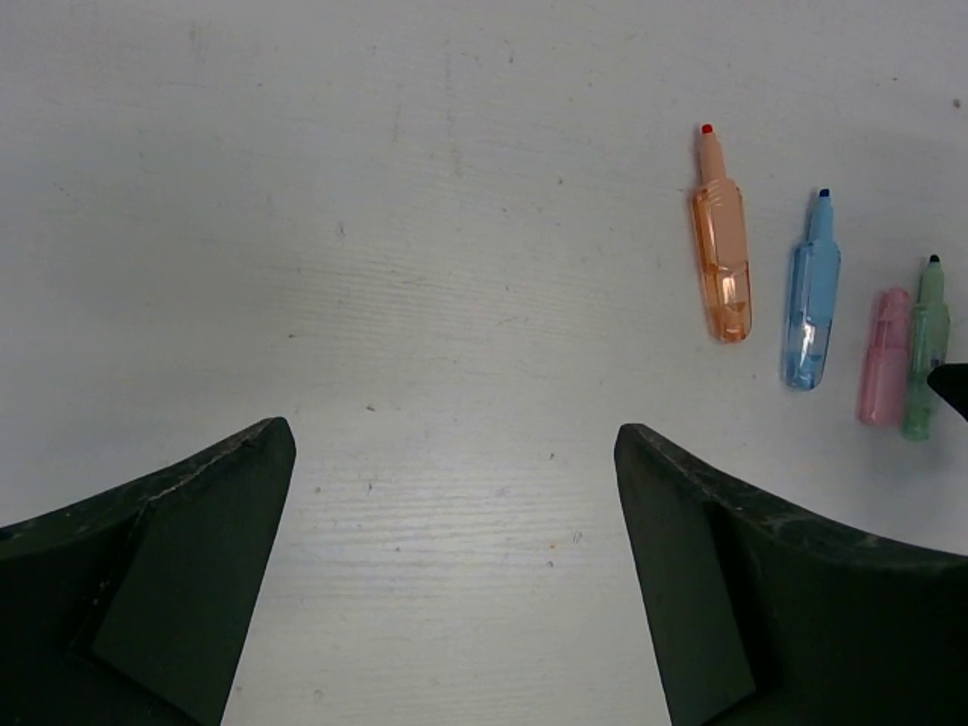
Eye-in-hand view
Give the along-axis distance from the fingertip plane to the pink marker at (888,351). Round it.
15 cm.
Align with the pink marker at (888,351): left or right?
Right.
